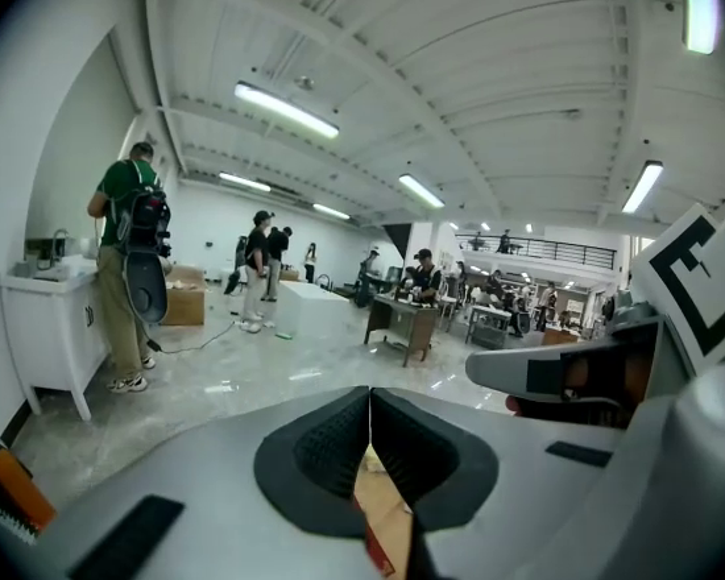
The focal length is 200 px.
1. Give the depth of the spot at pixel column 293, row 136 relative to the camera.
Depth: 244.3 cm.
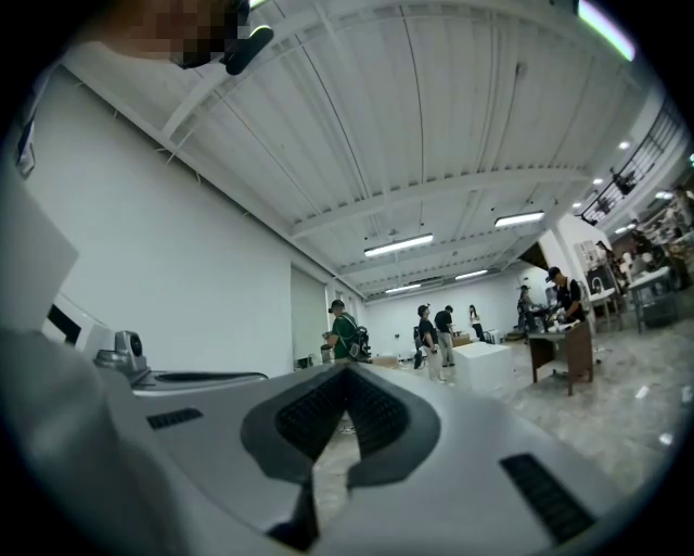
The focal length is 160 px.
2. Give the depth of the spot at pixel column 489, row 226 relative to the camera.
Depth: 274.6 cm.
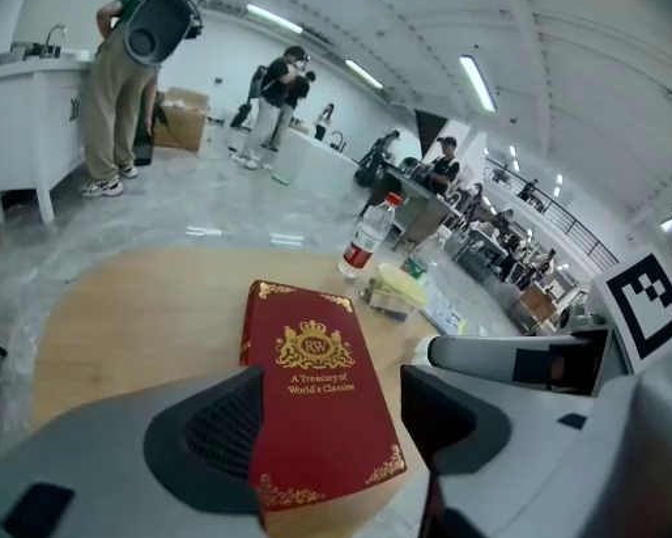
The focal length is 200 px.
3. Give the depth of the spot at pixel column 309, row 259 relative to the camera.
Depth: 48.0 cm.
